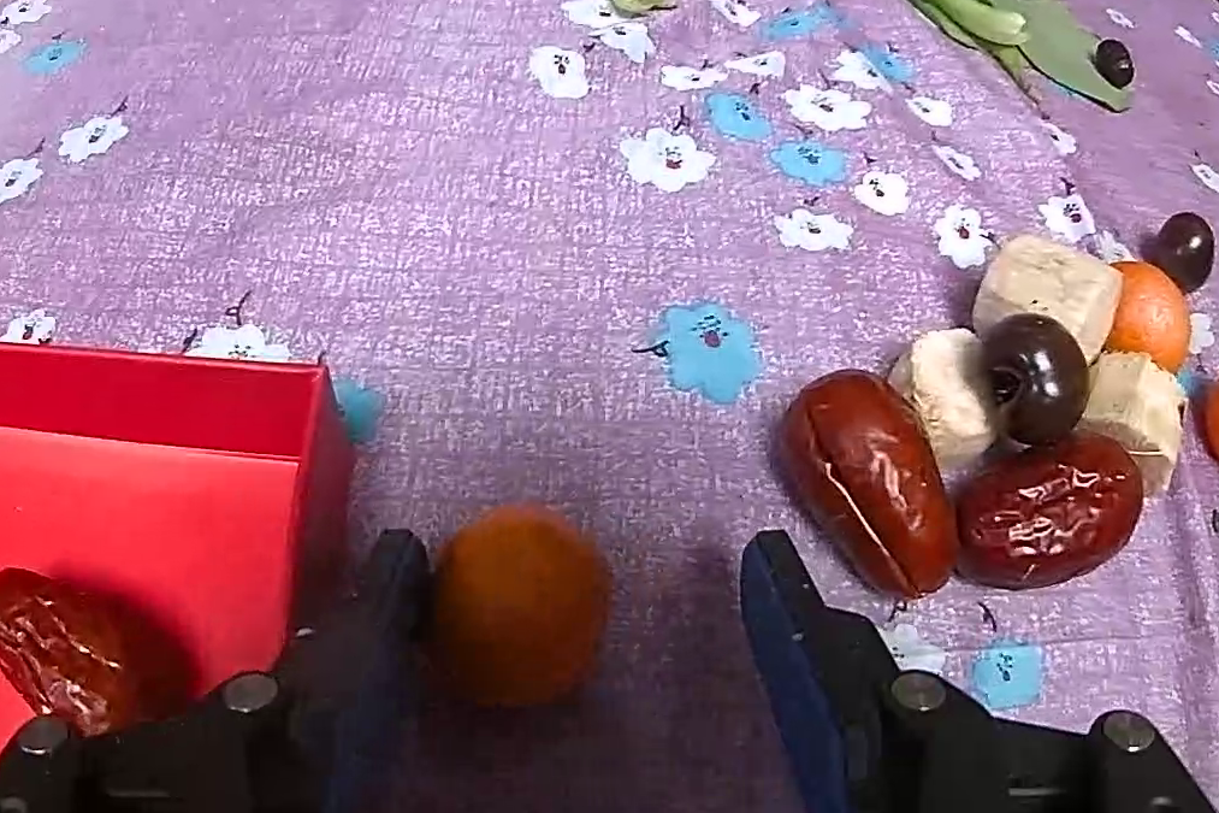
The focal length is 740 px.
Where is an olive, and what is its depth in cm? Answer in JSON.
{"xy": [1035, 361], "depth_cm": 13.4}
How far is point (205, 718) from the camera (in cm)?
6.8
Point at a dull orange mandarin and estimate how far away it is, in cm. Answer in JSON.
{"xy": [520, 600], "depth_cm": 10.5}
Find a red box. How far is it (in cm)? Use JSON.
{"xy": [193, 508], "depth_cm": 13.3}
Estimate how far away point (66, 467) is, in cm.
13.1
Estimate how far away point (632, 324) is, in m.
0.172
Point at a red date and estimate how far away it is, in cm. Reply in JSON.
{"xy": [1048, 513], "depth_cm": 12.8}
